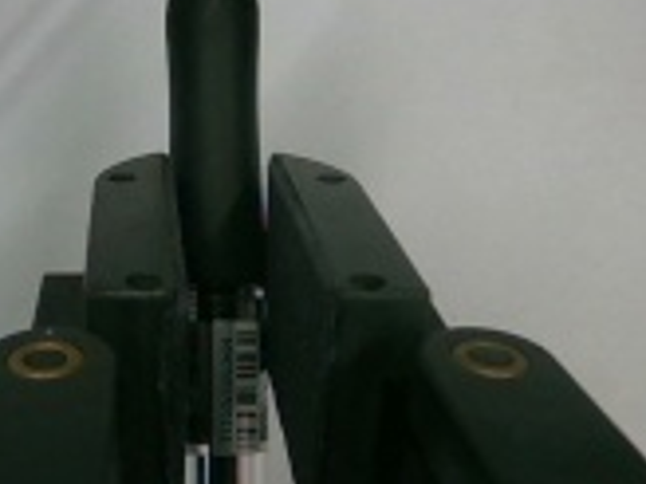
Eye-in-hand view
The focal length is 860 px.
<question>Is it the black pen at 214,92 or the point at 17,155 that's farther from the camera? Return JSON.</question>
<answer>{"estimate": "point at 17,155"}</answer>
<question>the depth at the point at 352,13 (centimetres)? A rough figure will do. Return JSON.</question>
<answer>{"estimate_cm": 16}</answer>
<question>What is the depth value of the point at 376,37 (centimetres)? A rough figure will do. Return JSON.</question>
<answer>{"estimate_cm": 16}</answer>
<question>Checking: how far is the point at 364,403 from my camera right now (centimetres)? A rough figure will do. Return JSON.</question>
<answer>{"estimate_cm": 8}</answer>
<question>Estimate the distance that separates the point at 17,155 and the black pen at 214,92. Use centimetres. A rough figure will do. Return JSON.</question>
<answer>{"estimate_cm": 6}</answer>
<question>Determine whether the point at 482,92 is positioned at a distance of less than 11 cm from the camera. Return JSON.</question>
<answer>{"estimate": false}</answer>
